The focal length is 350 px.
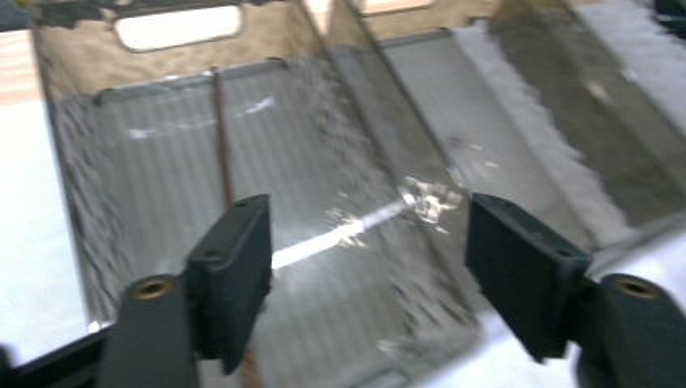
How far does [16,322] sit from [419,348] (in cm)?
22.7

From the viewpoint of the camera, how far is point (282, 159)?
26.7 cm

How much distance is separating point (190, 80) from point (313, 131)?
10.8 cm

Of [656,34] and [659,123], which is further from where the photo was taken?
[656,34]

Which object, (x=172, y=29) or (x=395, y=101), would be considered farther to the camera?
(x=172, y=29)

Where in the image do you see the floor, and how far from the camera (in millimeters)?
(21,214), 215 millimeters

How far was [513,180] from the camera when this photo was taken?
0.993ft

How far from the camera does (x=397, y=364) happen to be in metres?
0.201

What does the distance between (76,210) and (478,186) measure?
268 mm

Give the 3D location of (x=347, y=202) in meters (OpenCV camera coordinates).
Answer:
(0.003, 0.006, 0.262)

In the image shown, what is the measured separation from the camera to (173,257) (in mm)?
222

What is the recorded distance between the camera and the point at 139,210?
23.0 cm

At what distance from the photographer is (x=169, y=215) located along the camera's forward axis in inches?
9.17

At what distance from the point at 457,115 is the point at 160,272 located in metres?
0.270

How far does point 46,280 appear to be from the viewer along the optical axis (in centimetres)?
20.3

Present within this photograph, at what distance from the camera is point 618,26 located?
0.396 meters

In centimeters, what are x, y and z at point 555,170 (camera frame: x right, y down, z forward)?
(18.8, -2.1, 30.8)

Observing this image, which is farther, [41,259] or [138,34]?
[138,34]
